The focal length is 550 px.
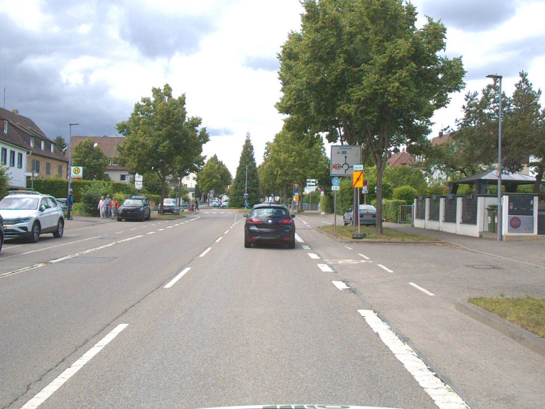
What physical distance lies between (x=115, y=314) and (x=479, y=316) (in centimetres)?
491

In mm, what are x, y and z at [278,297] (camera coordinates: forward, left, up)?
(8952, -94, -1437)

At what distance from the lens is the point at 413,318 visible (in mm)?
7363

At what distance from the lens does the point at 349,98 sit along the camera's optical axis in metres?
22.6

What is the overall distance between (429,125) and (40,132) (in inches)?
2506

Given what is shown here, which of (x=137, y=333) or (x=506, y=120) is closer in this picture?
(x=137, y=333)

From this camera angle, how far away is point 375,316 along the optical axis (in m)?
7.45

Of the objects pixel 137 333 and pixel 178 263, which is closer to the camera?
pixel 137 333

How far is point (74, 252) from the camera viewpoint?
52.7ft

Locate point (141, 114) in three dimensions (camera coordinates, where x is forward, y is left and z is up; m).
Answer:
(48.83, 11.65, 7.61)

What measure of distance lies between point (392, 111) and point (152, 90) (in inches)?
1133

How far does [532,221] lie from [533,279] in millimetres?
10670

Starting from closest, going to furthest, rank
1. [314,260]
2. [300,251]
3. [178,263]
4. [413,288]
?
[413,288] < [178,263] < [314,260] < [300,251]

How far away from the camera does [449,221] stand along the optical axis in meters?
27.5

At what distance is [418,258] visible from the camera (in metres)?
15.4

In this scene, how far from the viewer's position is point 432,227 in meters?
30.0

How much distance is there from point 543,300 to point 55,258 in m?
11.6

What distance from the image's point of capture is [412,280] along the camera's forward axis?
11153 millimetres

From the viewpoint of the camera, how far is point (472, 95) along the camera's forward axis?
2421 cm

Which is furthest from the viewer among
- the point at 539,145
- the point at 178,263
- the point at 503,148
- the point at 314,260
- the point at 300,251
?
the point at 503,148

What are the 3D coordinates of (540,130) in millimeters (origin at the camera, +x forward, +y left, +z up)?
(19252, -9414, 2478)

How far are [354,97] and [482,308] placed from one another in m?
15.1

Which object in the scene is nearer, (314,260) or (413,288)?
(413,288)
